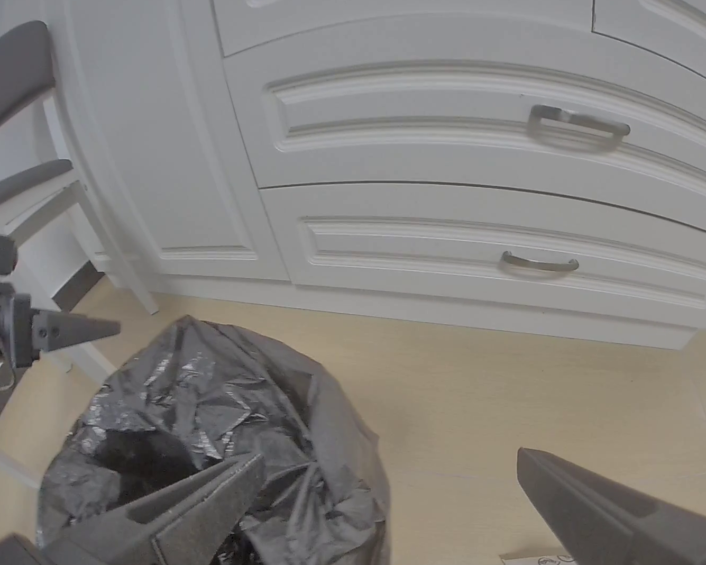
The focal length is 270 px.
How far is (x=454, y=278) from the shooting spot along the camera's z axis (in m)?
0.388

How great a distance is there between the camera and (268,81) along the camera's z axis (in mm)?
287

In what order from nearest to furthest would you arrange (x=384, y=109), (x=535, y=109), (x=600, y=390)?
(x=535, y=109)
(x=384, y=109)
(x=600, y=390)

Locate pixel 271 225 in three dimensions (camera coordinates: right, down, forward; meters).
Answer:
(-0.129, -0.091, 0.430)

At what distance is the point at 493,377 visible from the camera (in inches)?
14.82

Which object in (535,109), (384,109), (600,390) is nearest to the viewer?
(535,109)

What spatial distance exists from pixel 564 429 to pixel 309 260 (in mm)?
474

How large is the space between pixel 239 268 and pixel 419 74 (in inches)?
17.24

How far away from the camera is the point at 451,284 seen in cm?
39.8

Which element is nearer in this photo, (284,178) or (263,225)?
(284,178)

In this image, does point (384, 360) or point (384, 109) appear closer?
point (384, 109)

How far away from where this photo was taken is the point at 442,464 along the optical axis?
29.4cm

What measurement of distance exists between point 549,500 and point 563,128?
32.4cm

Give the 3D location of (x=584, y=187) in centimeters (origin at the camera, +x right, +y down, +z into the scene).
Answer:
(26.0, -11.9, 24.5)

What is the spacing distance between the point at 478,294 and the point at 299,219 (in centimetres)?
29.5

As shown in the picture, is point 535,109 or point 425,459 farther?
point 425,459

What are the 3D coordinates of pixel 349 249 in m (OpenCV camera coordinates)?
(-0.005, -0.049, 0.418)

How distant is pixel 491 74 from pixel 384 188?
0.576 ft

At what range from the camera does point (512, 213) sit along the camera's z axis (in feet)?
0.988

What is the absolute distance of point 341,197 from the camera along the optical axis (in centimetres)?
36.4

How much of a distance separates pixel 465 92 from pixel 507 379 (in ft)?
1.287

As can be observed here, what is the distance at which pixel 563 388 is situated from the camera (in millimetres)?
333

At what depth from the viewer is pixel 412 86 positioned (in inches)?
9.90
